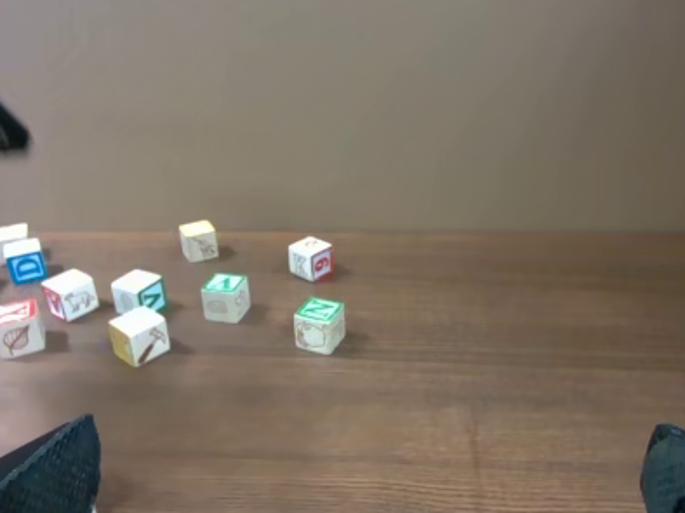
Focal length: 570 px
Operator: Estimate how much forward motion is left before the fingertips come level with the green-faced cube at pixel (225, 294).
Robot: Roughly 12.9 inches ahead of the tips.
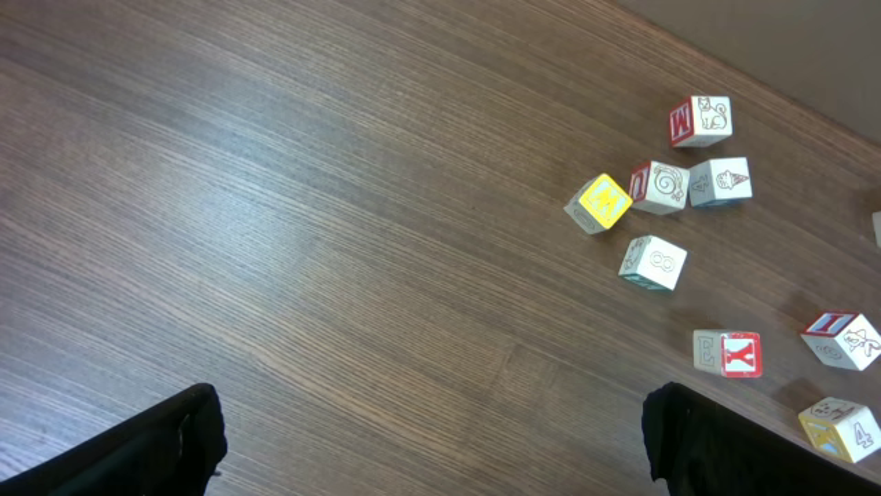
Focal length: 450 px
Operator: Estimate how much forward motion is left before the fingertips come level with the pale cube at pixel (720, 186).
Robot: Roughly 9.4 inches ahead of the tips.
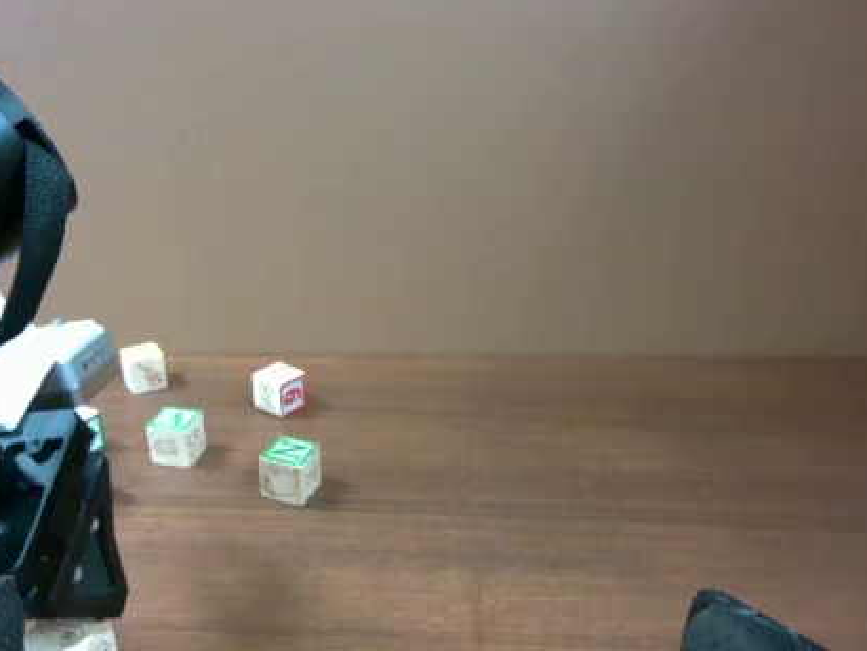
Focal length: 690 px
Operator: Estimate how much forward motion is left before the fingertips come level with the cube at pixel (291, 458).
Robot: Roughly 11.5 inches ahead of the tips.
